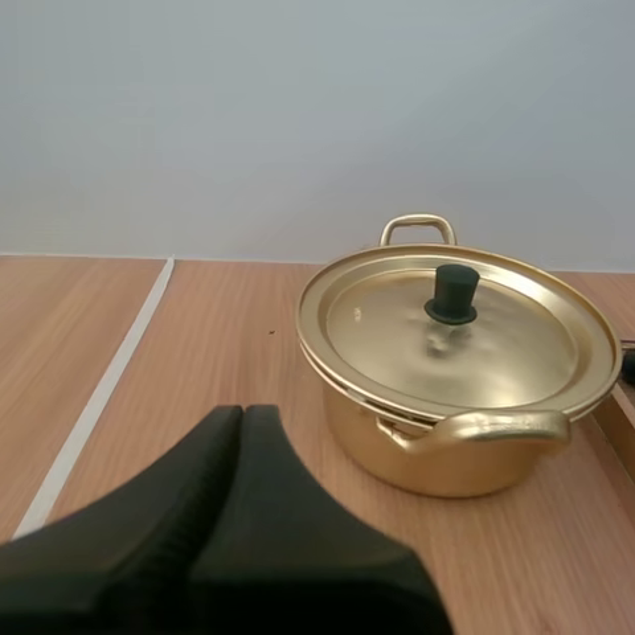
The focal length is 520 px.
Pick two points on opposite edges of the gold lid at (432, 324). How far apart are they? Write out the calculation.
Actual span ≈ 17.0 cm
Opposite edges: (324, 268), (590, 406)
Apparent span = sqrt((590 - 324)^2 + (406 - 268)^2) = 300 px
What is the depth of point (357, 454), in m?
0.280
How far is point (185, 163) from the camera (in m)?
0.453
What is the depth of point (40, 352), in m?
0.377
